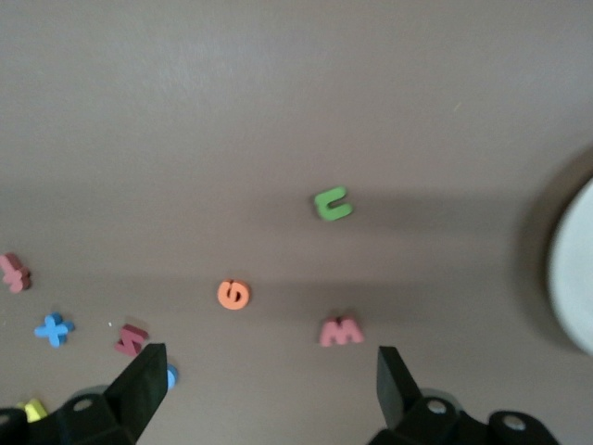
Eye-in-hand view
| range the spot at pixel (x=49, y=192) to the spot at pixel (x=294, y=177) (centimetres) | 20.2 |
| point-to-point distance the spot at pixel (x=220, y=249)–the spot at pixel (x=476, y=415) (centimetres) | 28.6 |
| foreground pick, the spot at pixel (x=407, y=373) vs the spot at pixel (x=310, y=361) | spot at pixel (x=407, y=373) |
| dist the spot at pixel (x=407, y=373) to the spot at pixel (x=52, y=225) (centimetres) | 30.5 |
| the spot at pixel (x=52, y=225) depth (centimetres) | 29.9 |
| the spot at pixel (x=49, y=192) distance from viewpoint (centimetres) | 29.2 |
